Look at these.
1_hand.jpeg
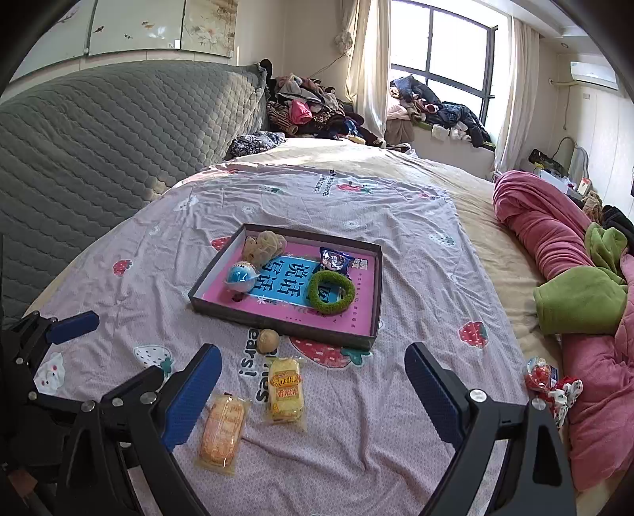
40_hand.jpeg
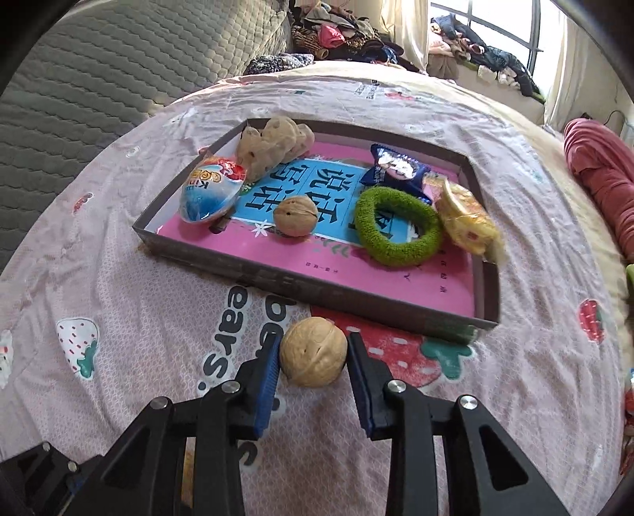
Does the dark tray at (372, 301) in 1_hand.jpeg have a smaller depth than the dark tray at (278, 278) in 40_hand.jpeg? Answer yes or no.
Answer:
no
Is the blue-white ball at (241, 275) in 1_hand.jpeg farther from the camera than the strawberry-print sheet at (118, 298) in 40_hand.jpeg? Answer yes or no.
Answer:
yes
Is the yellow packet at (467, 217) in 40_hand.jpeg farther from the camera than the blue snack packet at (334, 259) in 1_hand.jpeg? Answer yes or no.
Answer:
no
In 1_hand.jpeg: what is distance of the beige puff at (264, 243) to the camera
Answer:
around 448 mm
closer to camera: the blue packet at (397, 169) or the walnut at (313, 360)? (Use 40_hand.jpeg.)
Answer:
the walnut
